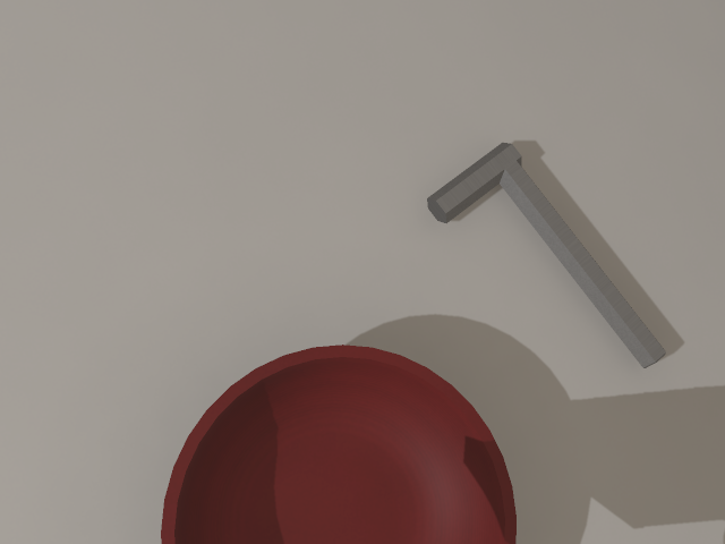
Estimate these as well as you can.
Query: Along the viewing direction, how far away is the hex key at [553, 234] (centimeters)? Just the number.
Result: 25.5
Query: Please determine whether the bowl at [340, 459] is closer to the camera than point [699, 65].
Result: Yes.
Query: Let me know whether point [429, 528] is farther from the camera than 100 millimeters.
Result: Yes.
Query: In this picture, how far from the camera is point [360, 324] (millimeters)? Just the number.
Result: 245
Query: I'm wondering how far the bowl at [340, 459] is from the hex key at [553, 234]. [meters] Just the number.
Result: 0.088
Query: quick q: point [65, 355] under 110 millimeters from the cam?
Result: No.
